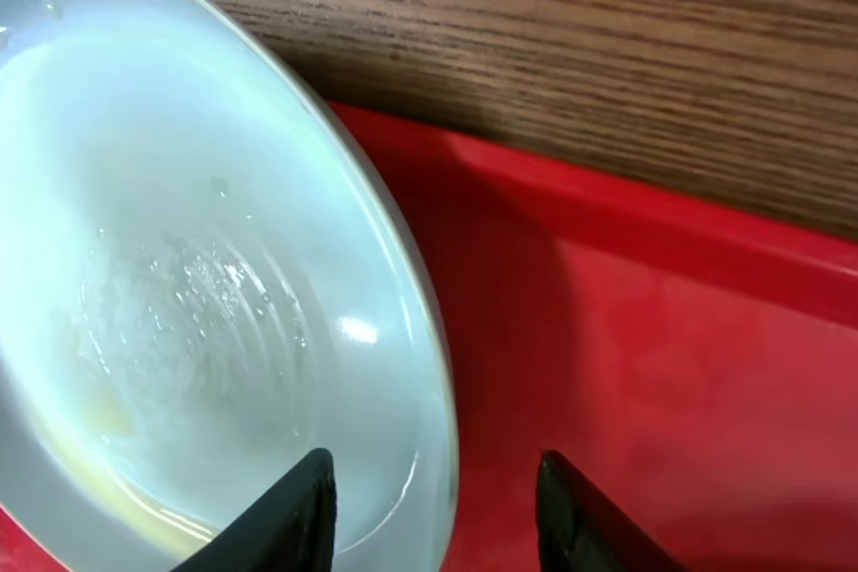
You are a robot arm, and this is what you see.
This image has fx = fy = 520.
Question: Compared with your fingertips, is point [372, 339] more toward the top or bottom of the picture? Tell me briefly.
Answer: Point [372, 339] is closer to the top edge than the fingertips.

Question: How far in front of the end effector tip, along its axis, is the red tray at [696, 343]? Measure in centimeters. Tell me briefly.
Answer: 1.9 centimetres along the approach axis.

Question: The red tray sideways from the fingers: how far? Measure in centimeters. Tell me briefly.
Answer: Maybe 5.3 centimetres to the right.

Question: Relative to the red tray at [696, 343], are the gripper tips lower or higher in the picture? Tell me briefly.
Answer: The gripper tips are lower in the picture.

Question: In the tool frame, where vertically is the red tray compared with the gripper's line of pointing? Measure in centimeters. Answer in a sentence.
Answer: Moving 1.6 centimetres up aligns it.

